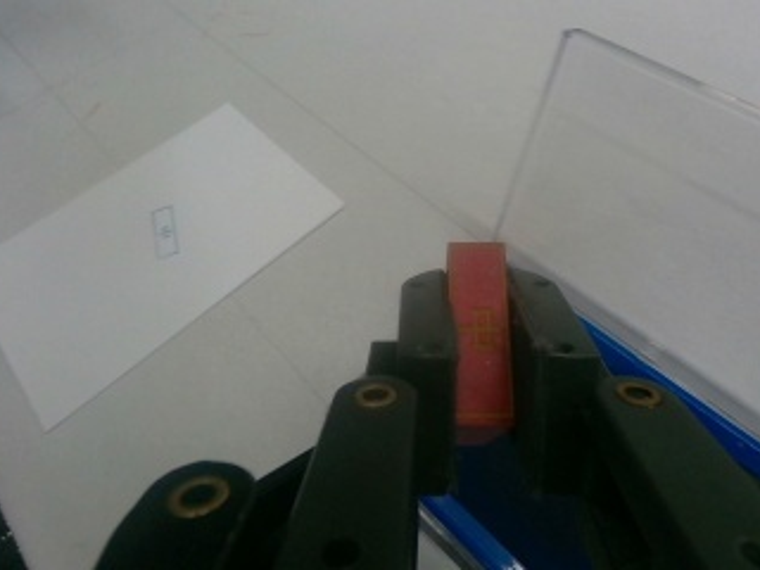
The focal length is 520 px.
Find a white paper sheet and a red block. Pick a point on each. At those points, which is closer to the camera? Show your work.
White paper sheet: pixel (98, 281), depth ≈ 22.8 cm
Red block: pixel (476, 260), depth ≈ 10.7 cm
Compare the depths: 10.7 < 22.8
Answer: red block
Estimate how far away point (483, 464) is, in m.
0.16
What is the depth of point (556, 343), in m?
0.08
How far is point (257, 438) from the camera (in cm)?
18.6
